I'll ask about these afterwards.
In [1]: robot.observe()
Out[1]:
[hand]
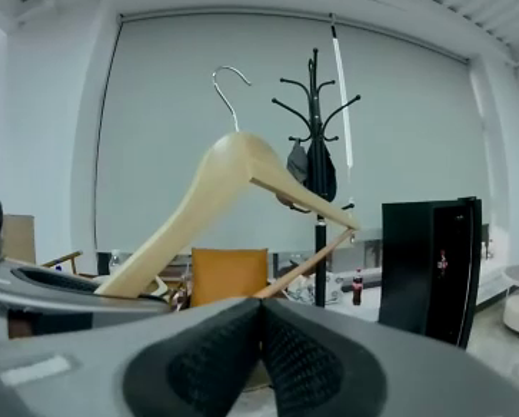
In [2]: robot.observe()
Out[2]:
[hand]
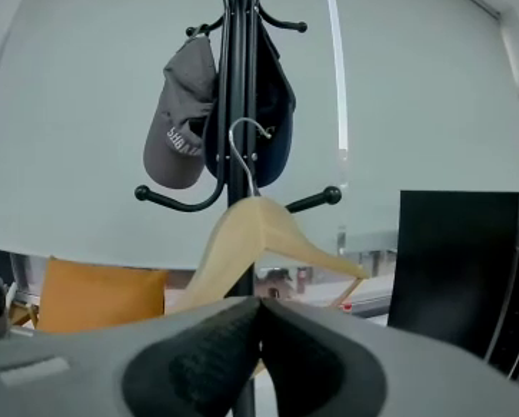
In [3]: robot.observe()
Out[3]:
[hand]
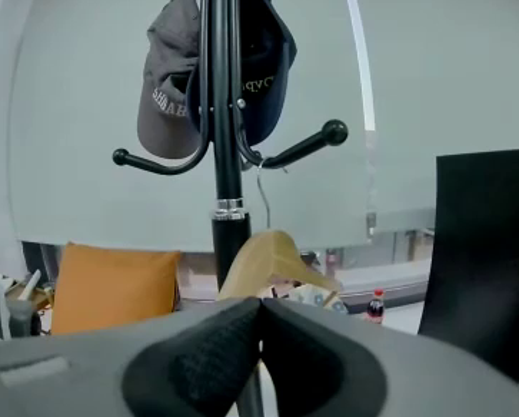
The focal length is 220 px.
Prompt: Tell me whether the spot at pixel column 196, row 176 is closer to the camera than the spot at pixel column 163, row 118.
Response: No

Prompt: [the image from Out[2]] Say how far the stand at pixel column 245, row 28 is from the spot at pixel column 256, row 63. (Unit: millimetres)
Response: 68 mm

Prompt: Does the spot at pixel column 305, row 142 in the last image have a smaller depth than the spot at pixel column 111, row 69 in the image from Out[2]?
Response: Yes

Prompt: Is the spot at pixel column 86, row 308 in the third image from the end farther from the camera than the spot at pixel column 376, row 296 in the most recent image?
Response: No

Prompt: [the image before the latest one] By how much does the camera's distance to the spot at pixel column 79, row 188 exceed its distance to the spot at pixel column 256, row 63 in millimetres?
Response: 404 mm

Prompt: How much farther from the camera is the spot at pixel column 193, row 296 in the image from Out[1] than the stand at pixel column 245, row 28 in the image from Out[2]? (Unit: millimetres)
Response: 703 mm

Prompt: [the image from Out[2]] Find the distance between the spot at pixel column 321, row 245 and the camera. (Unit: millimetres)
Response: 804 mm

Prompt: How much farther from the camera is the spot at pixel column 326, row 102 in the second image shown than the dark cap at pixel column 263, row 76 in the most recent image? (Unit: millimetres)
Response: 475 mm

